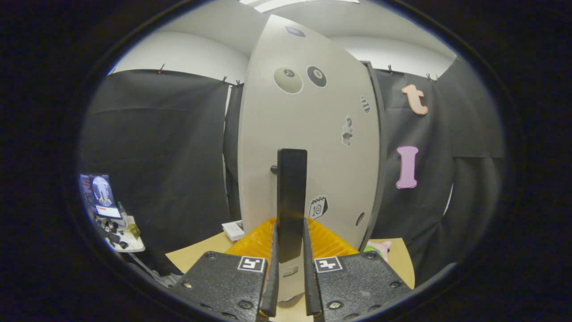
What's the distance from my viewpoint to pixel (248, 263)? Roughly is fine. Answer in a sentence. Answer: The depth of pixel (248, 263) is 0.06 meters.
